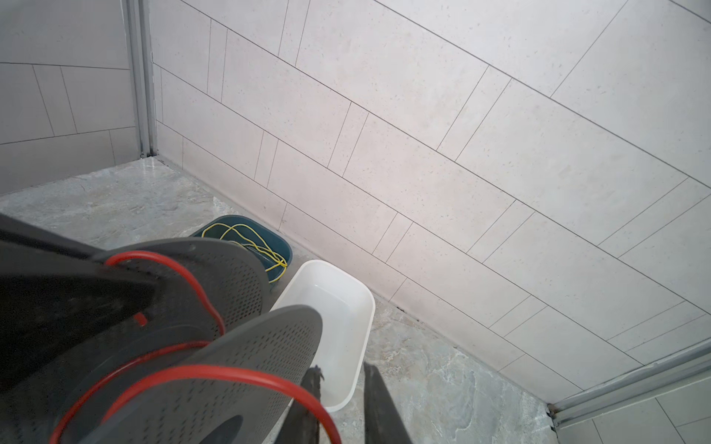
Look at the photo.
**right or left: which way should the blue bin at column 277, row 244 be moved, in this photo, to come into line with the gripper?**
right

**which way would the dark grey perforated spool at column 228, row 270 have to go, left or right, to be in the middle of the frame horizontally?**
right

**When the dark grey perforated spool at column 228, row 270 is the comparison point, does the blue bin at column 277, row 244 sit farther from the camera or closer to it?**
farther

